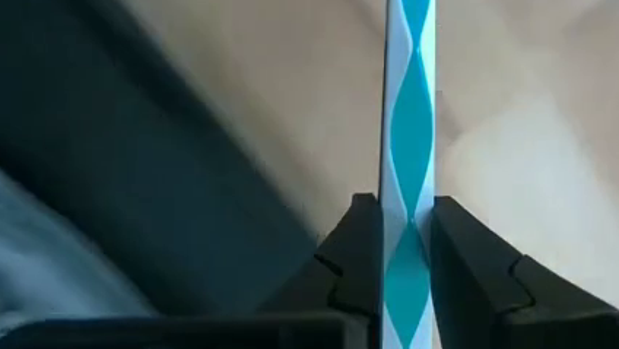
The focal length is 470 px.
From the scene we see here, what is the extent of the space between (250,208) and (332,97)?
0.180ft

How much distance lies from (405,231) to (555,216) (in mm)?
115

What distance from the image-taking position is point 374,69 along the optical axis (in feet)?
0.519

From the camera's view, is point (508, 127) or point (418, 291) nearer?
point (418, 291)

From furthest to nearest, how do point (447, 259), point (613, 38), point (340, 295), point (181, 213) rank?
point (181, 213), point (613, 38), point (447, 259), point (340, 295)

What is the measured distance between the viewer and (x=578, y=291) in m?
0.062

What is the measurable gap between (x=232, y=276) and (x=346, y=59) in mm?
102

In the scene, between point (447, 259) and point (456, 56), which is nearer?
point (447, 259)

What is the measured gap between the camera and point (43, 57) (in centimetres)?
16.5

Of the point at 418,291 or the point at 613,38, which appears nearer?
the point at 418,291

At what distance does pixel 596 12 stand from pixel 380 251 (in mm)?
126

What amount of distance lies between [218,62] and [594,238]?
162 mm

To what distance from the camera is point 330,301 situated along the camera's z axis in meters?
0.063

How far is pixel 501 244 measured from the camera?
7.8 cm

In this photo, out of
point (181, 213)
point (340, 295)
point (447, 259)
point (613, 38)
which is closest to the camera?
point (340, 295)

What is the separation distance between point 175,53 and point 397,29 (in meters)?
0.091

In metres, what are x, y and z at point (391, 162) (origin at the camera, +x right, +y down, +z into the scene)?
(0.017, -0.002, 0.098)

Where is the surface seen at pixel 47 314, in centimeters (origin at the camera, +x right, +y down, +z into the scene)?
(-10.0, 5.3, 20.0)

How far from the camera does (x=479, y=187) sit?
0.177 meters

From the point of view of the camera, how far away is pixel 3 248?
184 mm

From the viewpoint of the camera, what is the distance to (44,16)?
0.521 feet

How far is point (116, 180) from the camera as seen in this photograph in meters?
0.184

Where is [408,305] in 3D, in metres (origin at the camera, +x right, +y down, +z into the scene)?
(0.020, 0.027, 0.097)
